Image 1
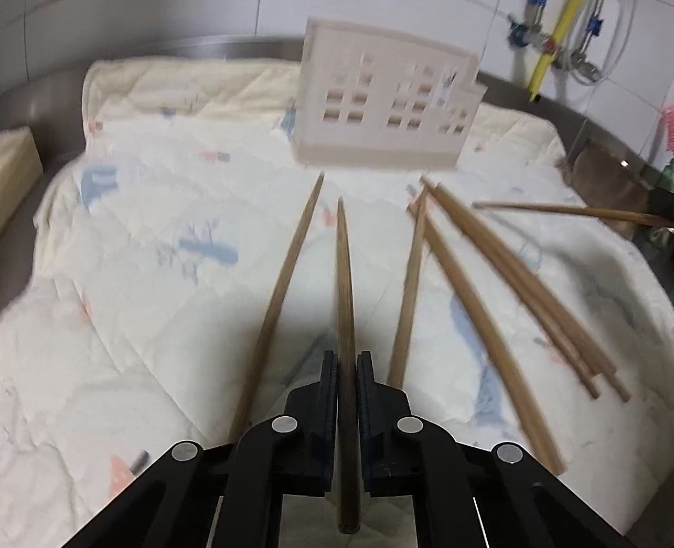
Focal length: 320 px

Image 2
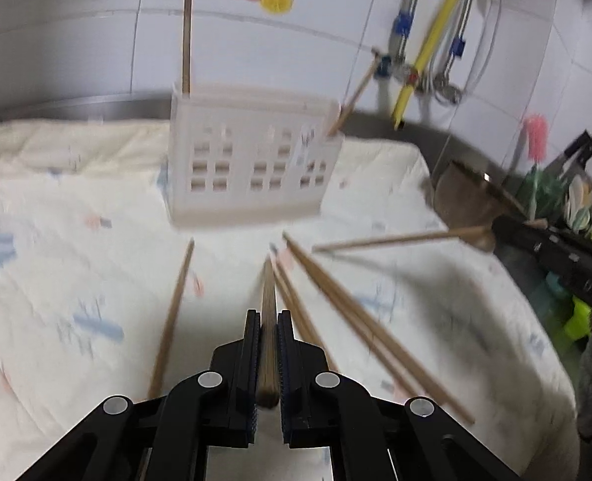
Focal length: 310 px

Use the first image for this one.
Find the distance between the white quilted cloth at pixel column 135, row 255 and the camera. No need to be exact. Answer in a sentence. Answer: The white quilted cloth at pixel column 135, row 255 appears at a camera distance of 8 in.
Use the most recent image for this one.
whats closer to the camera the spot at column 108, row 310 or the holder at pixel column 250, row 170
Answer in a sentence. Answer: For the spot at column 108, row 310 versus the holder at pixel column 250, row 170, closer to the camera is the spot at column 108, row 310.
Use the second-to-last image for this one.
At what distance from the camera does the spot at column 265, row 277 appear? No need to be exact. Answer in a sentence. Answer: From the lens, the spot at column 265, row 277 is about 8 in away.
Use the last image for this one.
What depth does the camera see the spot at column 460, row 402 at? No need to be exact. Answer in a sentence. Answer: The spot at column 460, row 402 sits 9 in from the camera.
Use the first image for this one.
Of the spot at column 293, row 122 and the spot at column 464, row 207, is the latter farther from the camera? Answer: no
